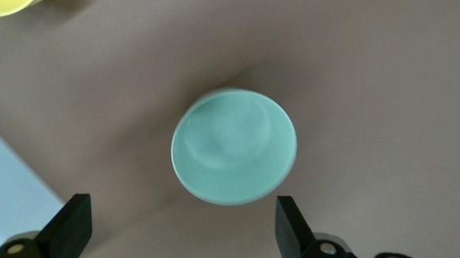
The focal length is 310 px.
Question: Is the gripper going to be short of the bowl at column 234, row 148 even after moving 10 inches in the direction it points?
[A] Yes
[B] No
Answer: [B] No

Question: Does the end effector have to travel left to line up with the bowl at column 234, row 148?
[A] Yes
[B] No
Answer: [B] No

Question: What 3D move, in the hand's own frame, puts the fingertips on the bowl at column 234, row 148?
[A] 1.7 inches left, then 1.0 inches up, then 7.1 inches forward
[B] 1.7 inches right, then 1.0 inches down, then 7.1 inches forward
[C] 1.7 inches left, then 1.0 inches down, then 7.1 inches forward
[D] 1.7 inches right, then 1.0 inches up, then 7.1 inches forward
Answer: [B] 1.7 inches right, then 1.0 inches down, then 7.1 inches forward

